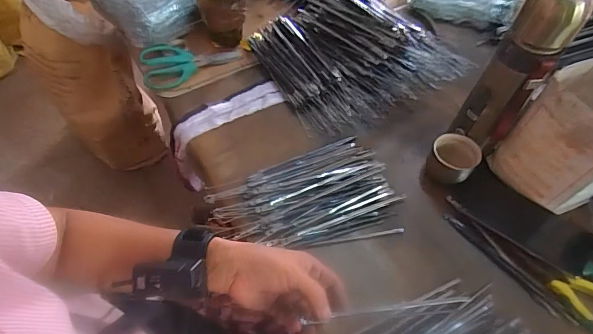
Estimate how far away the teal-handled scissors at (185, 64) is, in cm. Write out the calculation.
Opposite edges: (141, 75), (238, 48)
Physical size across the view ≈ 18.4 cm
Apparent size = sqrt((238 - 141)^2 + (75 - 48)^2) = 101 px
Focal length ≈ 380 px
Depth = focal length * physical size / apparent size = 380 * 18.4 / 101 = 69.2 cm
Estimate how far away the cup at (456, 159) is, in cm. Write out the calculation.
Opposite edges: (426, 159), (481, 159)
Physical size across the view ≈ 8.0 cm
Apparent size = 481 - 426 = 55 px
Depth = focal length * physical size / apparent size = 380 * 8.0 / 55 = 55.3 cm
